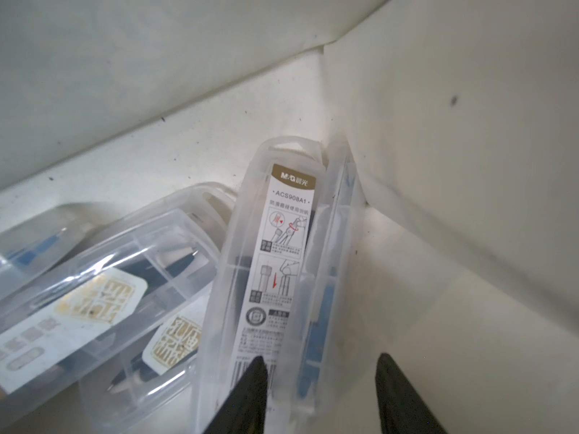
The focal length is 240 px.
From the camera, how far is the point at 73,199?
129 millimetres

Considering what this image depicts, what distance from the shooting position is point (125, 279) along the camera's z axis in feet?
0.414

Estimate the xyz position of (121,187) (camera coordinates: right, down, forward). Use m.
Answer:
(-0.083, -0.013, 0.132)

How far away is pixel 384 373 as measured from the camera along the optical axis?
0.257ft

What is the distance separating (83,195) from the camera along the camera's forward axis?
0.129 meters

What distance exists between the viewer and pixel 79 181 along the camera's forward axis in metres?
0.130

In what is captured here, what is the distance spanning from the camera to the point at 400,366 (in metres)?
0.148

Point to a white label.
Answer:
[284,262]

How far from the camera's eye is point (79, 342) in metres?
0.117

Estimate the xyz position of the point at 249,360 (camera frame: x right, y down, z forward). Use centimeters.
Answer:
(-1.9, 6.6, 12.1)

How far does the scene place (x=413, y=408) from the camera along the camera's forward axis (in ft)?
0.202
